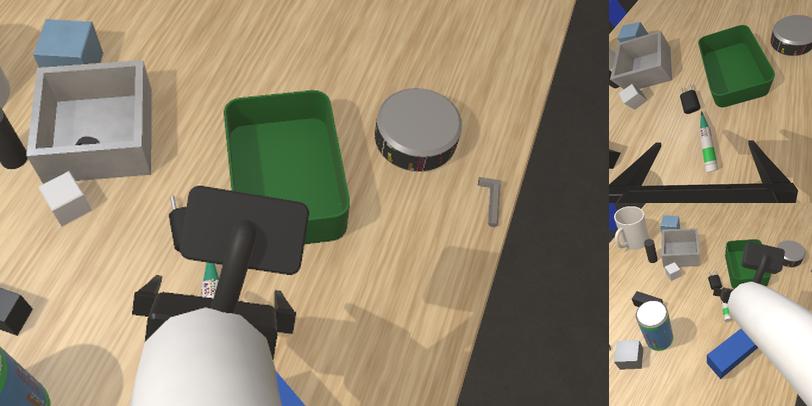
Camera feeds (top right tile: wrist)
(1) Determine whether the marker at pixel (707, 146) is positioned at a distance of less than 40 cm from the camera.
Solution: Yes.
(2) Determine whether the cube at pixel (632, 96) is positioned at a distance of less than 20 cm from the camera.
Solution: No.
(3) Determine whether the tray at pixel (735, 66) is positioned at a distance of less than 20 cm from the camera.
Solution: No.
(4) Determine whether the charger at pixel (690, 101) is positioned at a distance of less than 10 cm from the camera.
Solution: No.
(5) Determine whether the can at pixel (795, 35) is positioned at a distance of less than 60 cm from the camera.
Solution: Yes.
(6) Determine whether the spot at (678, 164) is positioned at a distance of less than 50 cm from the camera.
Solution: Yes.
